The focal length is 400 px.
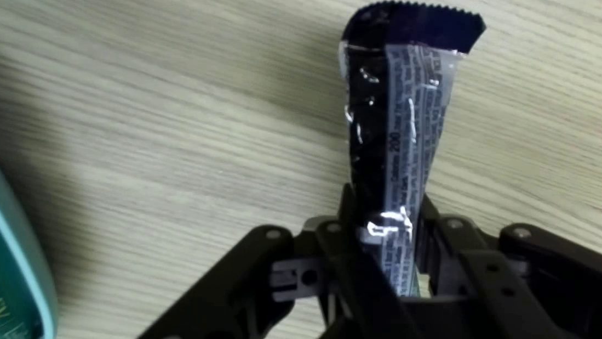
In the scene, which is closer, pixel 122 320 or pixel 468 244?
pixel 468 244

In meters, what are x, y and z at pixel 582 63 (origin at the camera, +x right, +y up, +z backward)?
(0.134, 0.050, -0.190)

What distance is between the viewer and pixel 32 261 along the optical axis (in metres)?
0.169

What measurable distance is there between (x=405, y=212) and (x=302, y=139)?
2.72 inches

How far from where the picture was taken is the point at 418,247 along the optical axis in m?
0.145

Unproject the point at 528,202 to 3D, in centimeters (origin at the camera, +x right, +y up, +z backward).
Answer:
(12.3, -1.8, -21.7)

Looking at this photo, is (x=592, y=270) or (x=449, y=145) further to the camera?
(x=449, y=145)

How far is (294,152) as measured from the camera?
19.2cm

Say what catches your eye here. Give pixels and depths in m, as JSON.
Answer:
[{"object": "black-and-silver snack bar", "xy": [405, 120], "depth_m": 0.130}]

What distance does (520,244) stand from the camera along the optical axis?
0.120 metres

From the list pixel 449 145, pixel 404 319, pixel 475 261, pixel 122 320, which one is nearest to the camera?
pixel 404 319

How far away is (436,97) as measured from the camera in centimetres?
12.9

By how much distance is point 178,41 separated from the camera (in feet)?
0.551

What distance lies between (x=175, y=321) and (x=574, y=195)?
0.220 m

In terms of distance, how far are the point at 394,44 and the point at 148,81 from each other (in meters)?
0.106

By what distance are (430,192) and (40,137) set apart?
186 millimetres

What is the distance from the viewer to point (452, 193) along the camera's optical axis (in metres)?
0.210

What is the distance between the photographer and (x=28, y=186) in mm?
185
